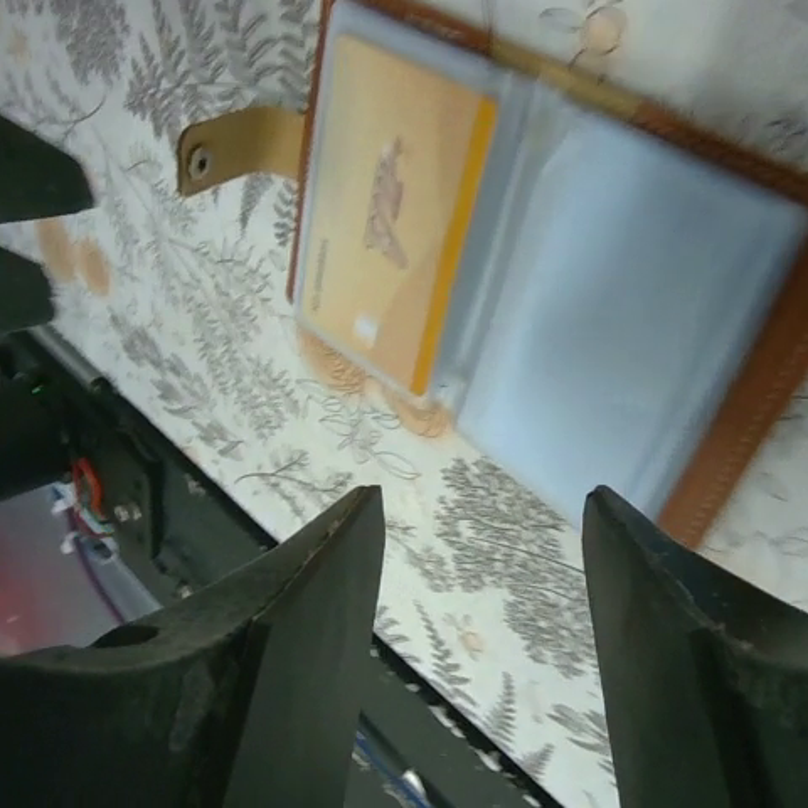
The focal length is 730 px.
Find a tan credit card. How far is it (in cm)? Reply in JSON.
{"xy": [406, 135], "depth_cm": 18.4}
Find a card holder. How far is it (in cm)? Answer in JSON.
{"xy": [623, 312], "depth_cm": 16.4}
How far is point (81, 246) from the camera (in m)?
0.35
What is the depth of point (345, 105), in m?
0.19
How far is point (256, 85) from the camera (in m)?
0.23
